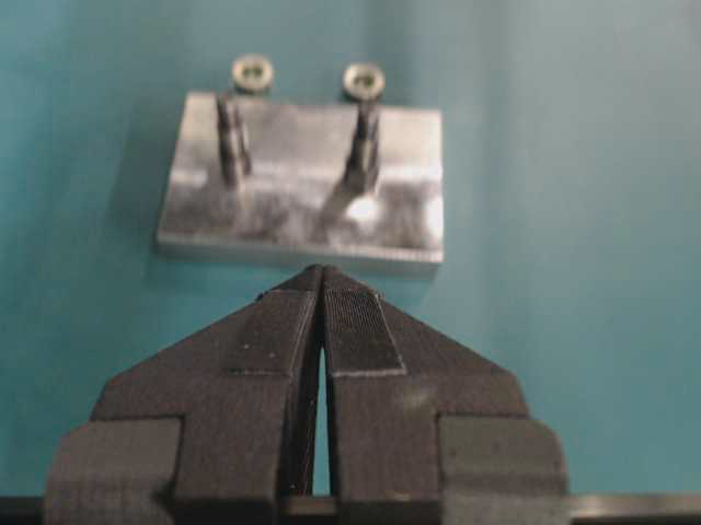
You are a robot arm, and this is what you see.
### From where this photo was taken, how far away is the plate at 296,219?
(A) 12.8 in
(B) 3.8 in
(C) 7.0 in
A

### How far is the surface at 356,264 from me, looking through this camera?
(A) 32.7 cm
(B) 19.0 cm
A

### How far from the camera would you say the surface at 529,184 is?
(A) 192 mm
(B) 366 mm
B

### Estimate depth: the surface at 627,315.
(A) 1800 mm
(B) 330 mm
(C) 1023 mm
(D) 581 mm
B

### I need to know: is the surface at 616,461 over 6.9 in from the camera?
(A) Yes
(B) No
A

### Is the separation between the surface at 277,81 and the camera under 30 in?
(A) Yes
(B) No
A

